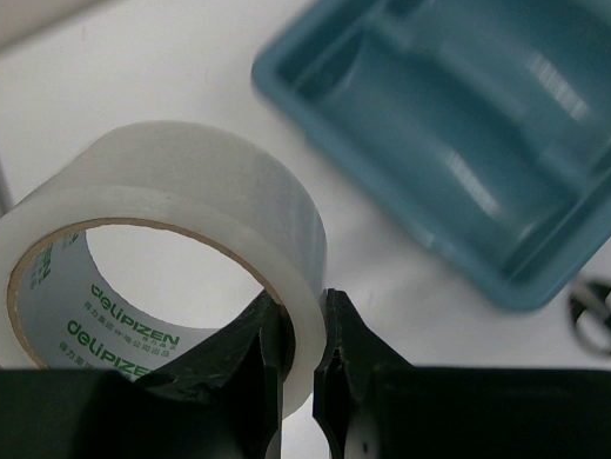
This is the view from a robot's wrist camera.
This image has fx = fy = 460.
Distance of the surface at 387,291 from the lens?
0.418 meters.
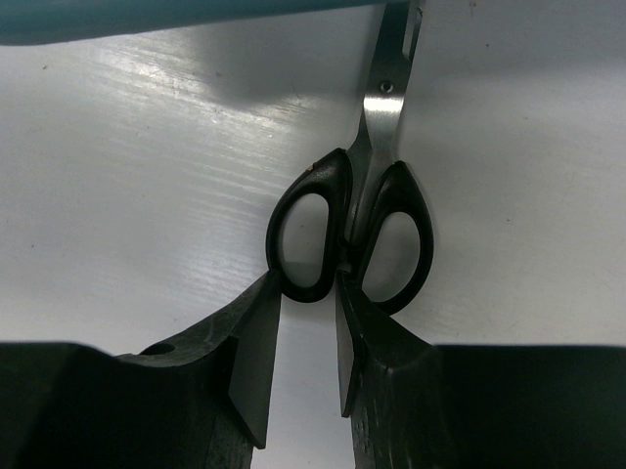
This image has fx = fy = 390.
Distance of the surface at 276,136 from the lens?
0.144 meters.
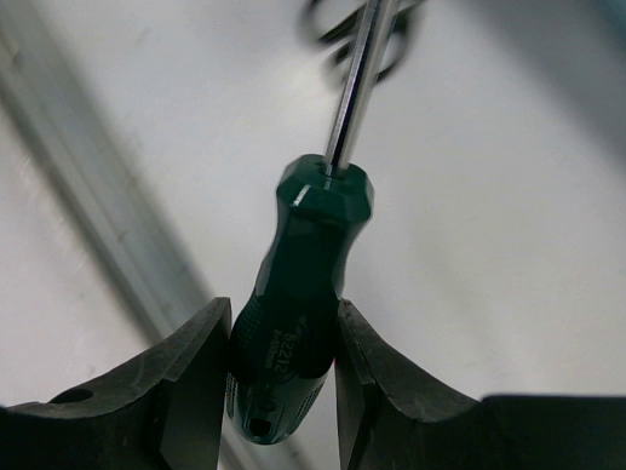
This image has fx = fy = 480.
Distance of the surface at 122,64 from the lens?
0.298 meters.
